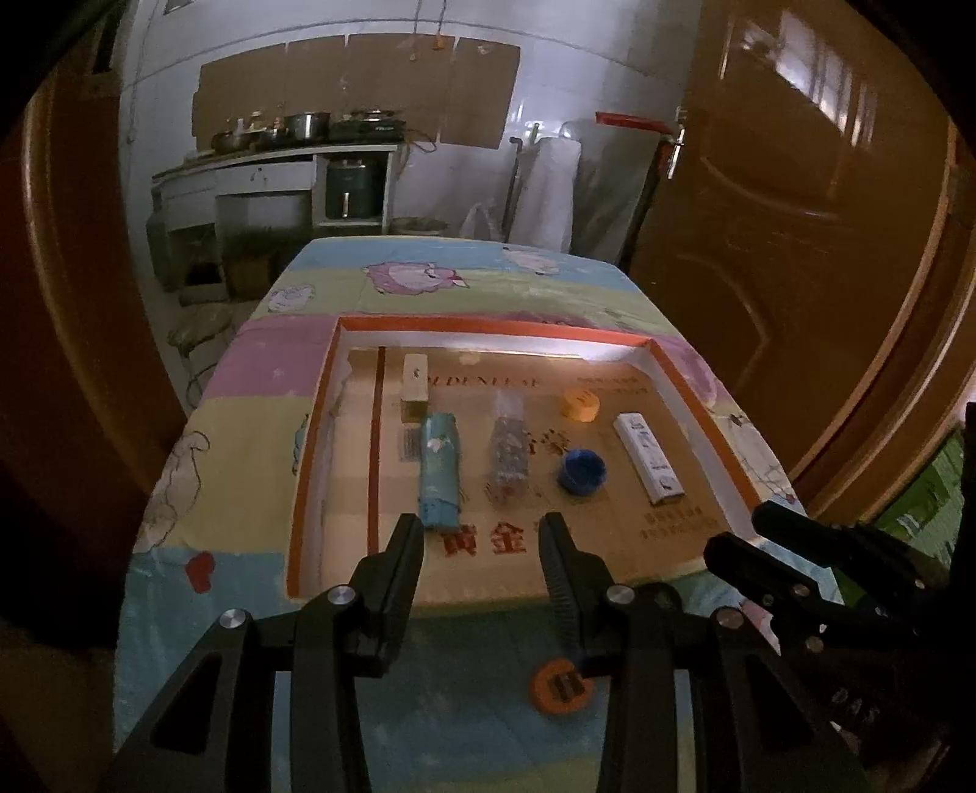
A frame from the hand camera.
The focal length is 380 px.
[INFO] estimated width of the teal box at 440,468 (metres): 0.023
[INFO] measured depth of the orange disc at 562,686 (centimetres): 14.3
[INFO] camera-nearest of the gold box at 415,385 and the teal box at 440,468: teal box
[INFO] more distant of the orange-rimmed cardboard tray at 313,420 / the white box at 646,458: white box
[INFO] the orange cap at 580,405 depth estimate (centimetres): 27.8
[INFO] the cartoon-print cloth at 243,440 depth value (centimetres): 22.0
